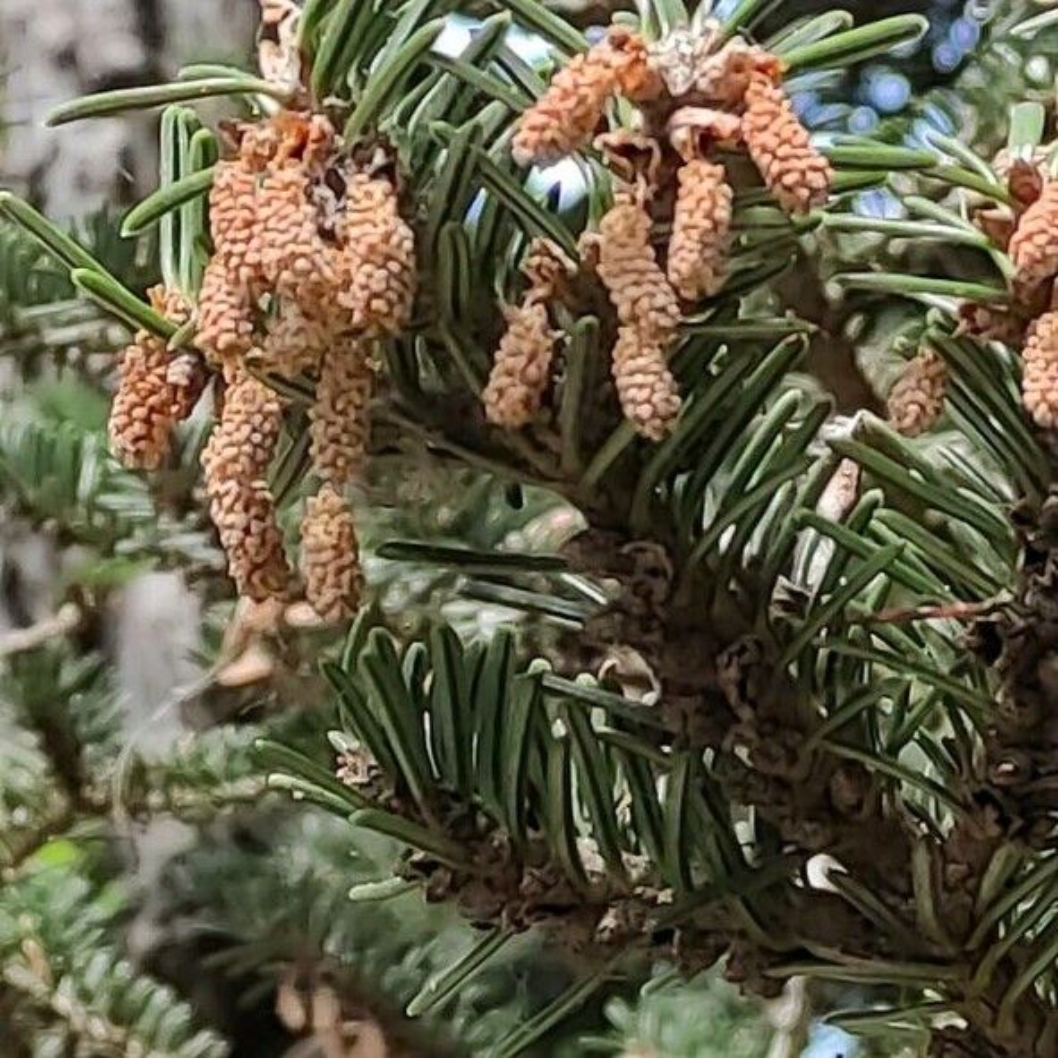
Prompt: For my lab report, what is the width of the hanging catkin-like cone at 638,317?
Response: 0.006 m

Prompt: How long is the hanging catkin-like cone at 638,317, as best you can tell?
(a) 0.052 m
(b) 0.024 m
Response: b

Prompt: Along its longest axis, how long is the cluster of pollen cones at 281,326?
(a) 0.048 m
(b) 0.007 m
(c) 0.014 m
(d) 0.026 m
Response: a

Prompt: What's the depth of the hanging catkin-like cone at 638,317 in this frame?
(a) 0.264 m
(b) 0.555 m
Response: a

